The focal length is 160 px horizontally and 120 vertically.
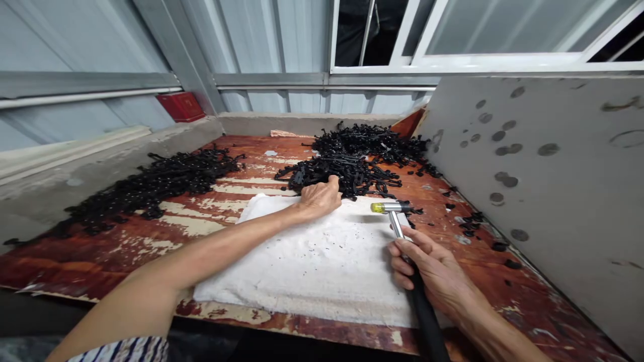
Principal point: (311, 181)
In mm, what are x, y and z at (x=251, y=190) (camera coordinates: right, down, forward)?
(-166, 32, 435)

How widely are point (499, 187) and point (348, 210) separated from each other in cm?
31.4

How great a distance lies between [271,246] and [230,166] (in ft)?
1.295

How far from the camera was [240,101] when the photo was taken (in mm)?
816

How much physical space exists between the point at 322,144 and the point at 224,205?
432 mm

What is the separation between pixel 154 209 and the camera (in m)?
0.364

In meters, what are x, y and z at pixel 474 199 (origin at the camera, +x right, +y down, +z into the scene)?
(0.388, 0.055, 0.371)

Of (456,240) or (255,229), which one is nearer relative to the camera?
(255,229)

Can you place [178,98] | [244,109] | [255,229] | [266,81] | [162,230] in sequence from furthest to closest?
[244,109]
[266,81]
[178,98]
[162,230]
[255,229]

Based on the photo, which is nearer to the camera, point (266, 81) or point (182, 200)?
point (182, 200)

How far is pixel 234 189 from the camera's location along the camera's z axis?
0.443m

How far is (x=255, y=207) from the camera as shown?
36.6 centimetres

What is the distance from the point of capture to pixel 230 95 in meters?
0.797

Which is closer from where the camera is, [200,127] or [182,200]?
[182,200]

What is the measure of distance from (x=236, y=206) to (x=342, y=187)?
26.7 centimetres

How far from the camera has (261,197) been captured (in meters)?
0.391

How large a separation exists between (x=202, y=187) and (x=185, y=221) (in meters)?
0.126

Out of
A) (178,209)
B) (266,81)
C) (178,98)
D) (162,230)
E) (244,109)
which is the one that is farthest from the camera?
(244,109)

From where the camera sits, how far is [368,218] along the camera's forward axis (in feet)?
1.071

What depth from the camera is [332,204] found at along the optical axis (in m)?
0.285

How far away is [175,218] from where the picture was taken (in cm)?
35.8

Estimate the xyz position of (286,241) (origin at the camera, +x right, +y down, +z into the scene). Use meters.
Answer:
(-0.044, 0.143, 0.283)

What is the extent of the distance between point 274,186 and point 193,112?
0.646m
